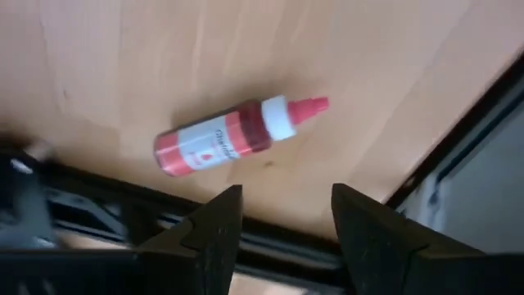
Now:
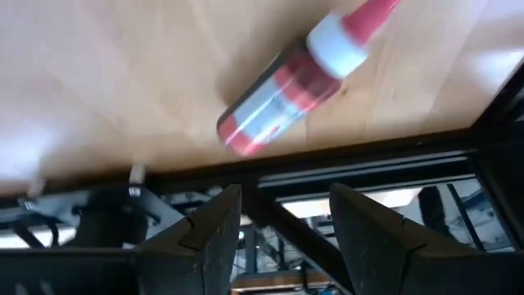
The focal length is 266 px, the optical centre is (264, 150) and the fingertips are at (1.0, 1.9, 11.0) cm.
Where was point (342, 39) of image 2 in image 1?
[284, 115]
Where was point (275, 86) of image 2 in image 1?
[224, 123]
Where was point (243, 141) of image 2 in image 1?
[176, 156]
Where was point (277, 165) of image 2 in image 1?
[185, 208]
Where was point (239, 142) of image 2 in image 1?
[171, 157]
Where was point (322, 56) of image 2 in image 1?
[267, 119]
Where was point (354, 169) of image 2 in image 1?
[246, 239]
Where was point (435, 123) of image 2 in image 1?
[320, 229]
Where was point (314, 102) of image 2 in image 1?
[248, 148]
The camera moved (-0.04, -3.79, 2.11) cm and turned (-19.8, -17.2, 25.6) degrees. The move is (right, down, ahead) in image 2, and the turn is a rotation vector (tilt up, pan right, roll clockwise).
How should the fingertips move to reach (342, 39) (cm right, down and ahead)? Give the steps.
In image 1: (284, 115)
Lens distortion: small
Corrected for the turn = (284, 115) rotated by (19.8, 17.2, -25.6) degrees = (330, -17)
Shift in y = -17 - 39 = -56 px
Pixels from centre = -17 - 150 = -167 px
Depth = (focal length * move down - pixels from centre * move ahead) / shift = (266 * (-3.79) - (-167) * 2.11) / (-56) = (-1008.14 - (-352.37)) / (-56) = -655.77 / (-56) = 11.7 cm
Right of the camera = (x - centre x) * depth / focal length = (342 - 264) * 11.7 / 266 = 3.4 cm
Down from the camera = (y - centre y) * depth / focal length = (39 - 150) * 11.7 / 266 = -4.9 cm
From the fingertips = (right, down, depth) - fingertips = (3.4, -4.9, 11.7) - (1.0, 1.9, 11.0) = (2.4, -6.8, 0.7) cm
Between the fingers? no
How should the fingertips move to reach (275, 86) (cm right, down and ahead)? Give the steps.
In image 1: (224, 123)
Lens distortion: small
Corrected for the turn = (224, 123) rotated by (19.8, 17.2, -25.6) degrees = (272, 30)
Shift in y = 30 - 86 = -56 px
Pixels from centre = 30 - 150 = -120 px
Depth = (focal length * move down - pixels from centre * move ahead) / shift = (266 * (-3.79) - (-120) * 2.11) / (-56) = (-1008.14 - (-253.2)) / (-56) = -754.94 / (-56) = 13.5 cm
Right of the camera = (x - centre x) * depth / focal length = (275 - 264) * 13.5 / 266 = 0.6 cm
Down from the camera = (y - centre y) * depth / focal length = (86 - 150) * 13.5 / 266 = -3.2 cm
From the fingertips = (right, down, depth) - fingertips = (0.6, -3.2, 13.5) - (1.0, 1.9, 11.0) = (-0.4, -5.1, 2.5) cm
Between the fingers? no
